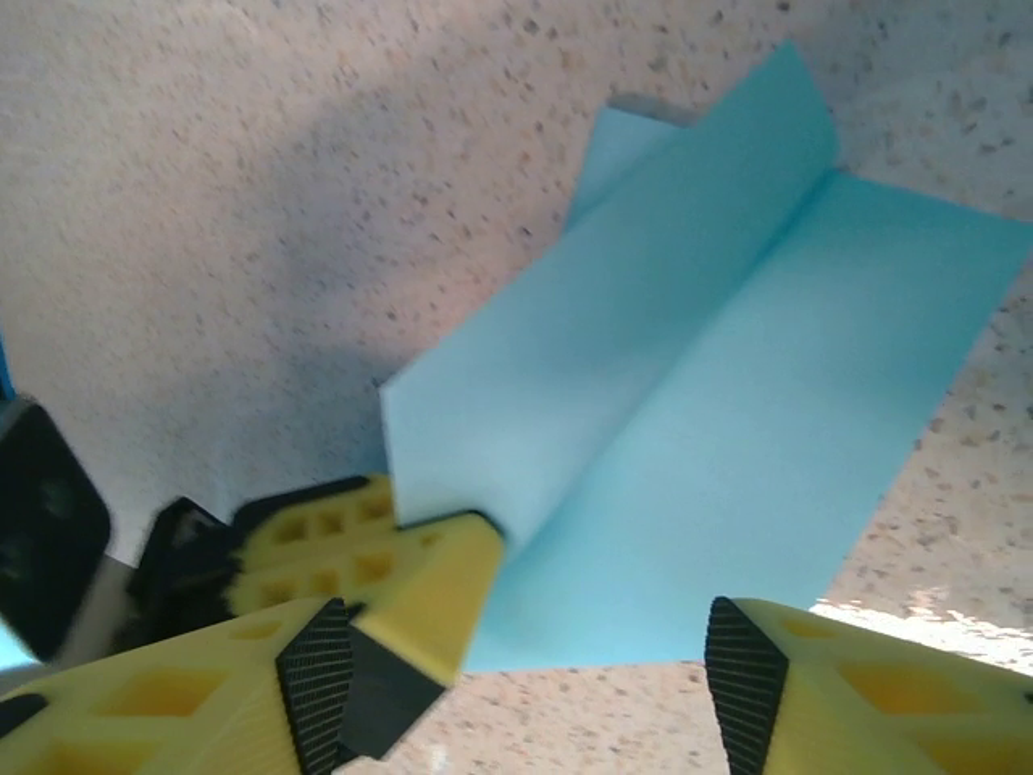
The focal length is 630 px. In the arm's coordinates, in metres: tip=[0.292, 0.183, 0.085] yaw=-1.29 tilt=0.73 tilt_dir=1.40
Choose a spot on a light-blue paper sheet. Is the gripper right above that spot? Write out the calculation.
Light-blue paper sheet: at (683, 410)
Going straight down, the gripper lands at: (724, 498)
Error right in the image ≈ -0.011 m
Error up in the image ≈ 0.021 m
Image right, in the arm's axes = (cos(yaw), sin(yaw)) = (cos(-1.29), sin(-1.29)) = (0.277, -0.961)
Image up, in the arm's axes = (-sin(yaw), cos(yaw)) = (0.961, 0.277)
Move = error right × image right + error up × image up = -0.011 × (0.277, -0.961) + 0.021 × (0.961, 0.277) = (0.017, 0.016) m
Target = tip + move = (0.292, 0.183) + (0.017, 0.016) = (0.309, 0.199) m
Length of the move = √(0.017² + 0.016²) = 0.023 m
Lined up (within 0.02 m)? 0.023 ≥ 0.02, so no
